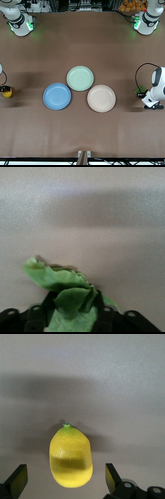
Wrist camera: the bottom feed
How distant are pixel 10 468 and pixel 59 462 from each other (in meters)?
0.12

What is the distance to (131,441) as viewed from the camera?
21.4 centimetres

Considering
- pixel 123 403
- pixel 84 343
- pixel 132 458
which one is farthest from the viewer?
pixel 132 458

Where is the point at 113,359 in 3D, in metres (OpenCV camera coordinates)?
(0.042, -0.077, 0.181)

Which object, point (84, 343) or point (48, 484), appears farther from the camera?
point (48, 484)

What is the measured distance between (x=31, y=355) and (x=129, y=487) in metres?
0.19

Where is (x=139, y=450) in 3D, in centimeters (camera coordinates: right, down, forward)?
(9.2, 5.5, 21.9)

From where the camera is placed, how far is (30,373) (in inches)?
7.26

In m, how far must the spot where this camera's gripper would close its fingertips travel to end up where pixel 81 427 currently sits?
0.06

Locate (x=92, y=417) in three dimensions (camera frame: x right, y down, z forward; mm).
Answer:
(15, 1, 203)

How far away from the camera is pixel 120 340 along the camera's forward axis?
175mm

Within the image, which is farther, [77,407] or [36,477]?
[36,477]

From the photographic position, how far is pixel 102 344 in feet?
0.58

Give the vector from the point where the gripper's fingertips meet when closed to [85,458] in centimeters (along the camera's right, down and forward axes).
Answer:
(2.4, -0.8, 0.5)

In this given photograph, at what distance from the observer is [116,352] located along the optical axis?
0.18m

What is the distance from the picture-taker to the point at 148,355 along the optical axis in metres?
0.18

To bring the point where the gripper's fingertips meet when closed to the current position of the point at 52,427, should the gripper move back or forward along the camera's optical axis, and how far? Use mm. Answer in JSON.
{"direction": "forward", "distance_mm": 45}

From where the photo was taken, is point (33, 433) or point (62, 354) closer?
point (62, 354)

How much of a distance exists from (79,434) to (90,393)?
0.06 meters

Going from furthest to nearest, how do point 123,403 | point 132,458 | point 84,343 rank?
1. point 132,458
2. point 123,403
3. point 84,343

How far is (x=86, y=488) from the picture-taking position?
0.787 feet

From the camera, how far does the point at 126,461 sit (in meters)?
0.22

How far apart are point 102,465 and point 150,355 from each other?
180mm

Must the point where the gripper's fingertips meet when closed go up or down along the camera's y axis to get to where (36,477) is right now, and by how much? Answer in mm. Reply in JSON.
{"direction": "down", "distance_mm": 50}

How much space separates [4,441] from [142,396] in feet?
0.74

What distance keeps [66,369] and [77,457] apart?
0.390ft

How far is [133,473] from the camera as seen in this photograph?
0.758ft
